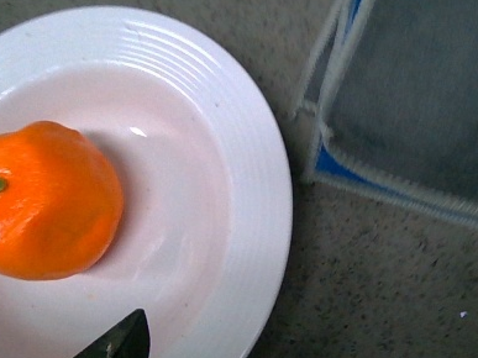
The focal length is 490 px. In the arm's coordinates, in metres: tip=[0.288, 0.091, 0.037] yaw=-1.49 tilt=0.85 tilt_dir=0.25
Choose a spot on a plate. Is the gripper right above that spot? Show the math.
Plate: pixel (131, 77)
Going straight down, the gripper lands at: (367, 349)
Error right in the picture ~ -0.117 m
Error up in the picture ~ 0.135 m
Picture right, in the arm's axes = (cos(yaw), sin(yaw)) = (cos(-1.49), sin(-1.49)) = (0.081, -0.997)
Picture up, in the arm's axes = (-sin(yaw), cos(yaw)) = (0.997, 0.081)
Move = error right * picture right + error up * picture up = -0.117 * (0.081, -0.997) + 0.135 * (0.997, 0.081) = (0.125, 0.128) m
Goal = tip + move = (0.288, 0.091) + (0.125, 0.128) = (0.413, 0.219) m
Distance to move = sqrt(0.125**2 + 0.128**2) = 0.179 m
Lined up (within 0.02 m)? 0.179 >= 0.02, so no
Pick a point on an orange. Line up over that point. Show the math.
Orange: pixel (35, 199)
Going straight down, the gripper lands at: (367, 349)
Error right in the picture ~ -0.134 m
Error up in the picture ~ 0.056 m
Picture right, in the arm's axes = (cos(yaw), sin(yaw)) = (cos(-1.49), sin(-1.49)) = (0.081, -0.997)
Picture up, in the arm's axes = (-sin(yaw), cos(yaw)) = (0.997, 0.081)
Move = error right * picture right + error up * picture up = -0.134 * (0.081, -0.997) + 0.056 * (0.997, 0.081) = (0.045, 0.138) m
Goal = tip + move = (0.288, 0.091) + (0.045, 0.138) = (0.333, 0.229) m
Distance to move = sqrt(0.045**2 + 0.138**2) = 0.145 m
Already lined up (within 0.02 m)? 0.145 >= 0.02, so no
